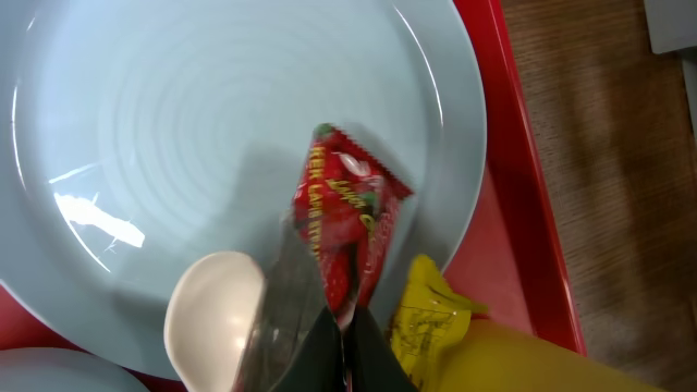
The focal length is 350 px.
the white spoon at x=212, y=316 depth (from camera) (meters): 0.118
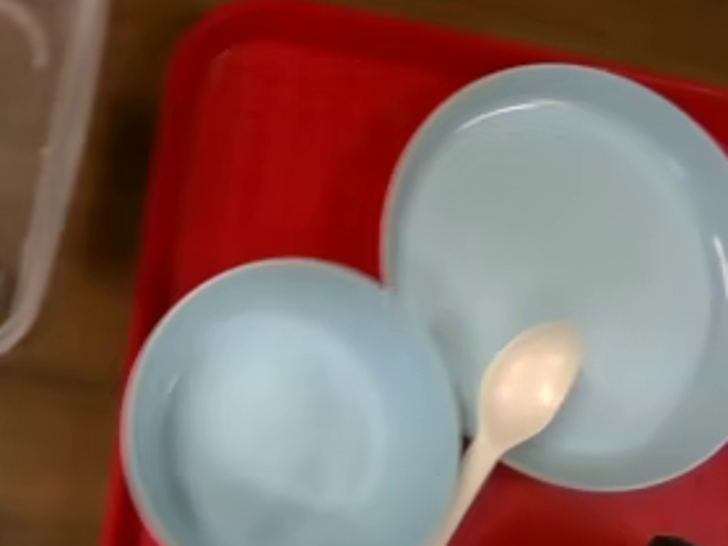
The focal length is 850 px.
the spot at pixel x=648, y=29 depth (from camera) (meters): 0.444
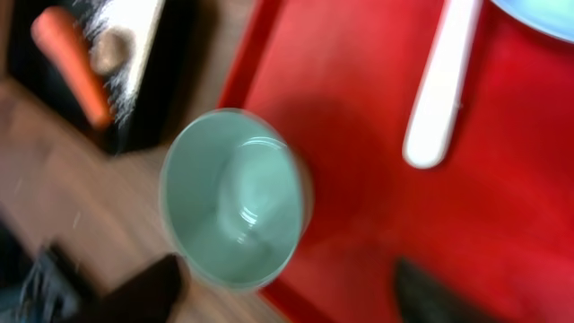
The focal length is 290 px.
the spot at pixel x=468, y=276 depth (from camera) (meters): 0.167
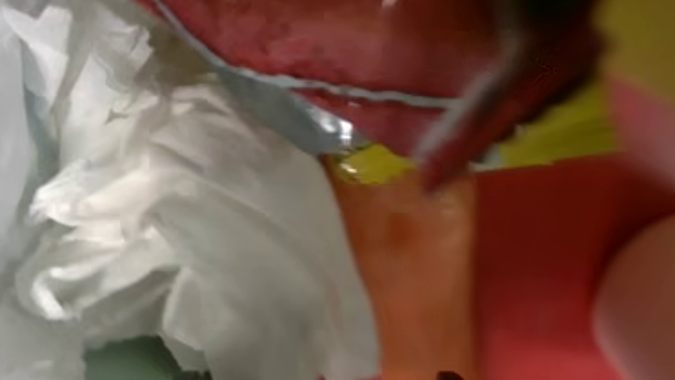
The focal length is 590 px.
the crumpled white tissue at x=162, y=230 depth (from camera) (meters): 0.100
